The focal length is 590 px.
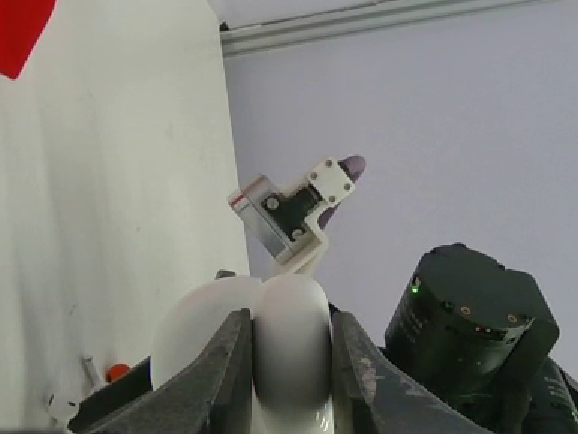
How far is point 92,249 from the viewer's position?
1.262 ft

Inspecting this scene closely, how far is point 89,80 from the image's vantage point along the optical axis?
1.377ft

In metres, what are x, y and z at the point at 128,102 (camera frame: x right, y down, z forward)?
(-0.131, -0.093, 0.485)

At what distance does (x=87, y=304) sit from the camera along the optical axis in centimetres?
36.6

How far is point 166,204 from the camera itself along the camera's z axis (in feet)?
1.769

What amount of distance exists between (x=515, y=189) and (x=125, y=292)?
647 millimetres

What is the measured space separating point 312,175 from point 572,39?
2.534ft

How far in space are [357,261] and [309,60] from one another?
0.322 metres

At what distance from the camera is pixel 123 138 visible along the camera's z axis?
1.517 feet

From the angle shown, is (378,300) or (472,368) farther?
(378,300)

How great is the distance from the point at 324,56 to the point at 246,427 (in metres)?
0.858

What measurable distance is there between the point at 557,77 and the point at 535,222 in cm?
22.1

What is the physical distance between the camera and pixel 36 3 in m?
0.282

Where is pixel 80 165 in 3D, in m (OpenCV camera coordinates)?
(-0.136, -0.033, 0.386)

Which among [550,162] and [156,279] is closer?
[156,279]

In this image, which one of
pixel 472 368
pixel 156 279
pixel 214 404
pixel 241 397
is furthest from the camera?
pixel 156 279

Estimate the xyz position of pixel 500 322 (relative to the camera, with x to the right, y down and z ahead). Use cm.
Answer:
(9.2, 4.6, 25.0)

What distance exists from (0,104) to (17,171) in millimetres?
36

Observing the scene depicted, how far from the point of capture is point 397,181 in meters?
0.892

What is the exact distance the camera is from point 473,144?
2.892ft

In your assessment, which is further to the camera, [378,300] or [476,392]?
[378,300]

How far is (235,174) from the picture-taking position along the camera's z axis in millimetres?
848

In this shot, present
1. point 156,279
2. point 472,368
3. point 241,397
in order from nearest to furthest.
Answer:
point 241,397 < point 472,368 < point 156,279
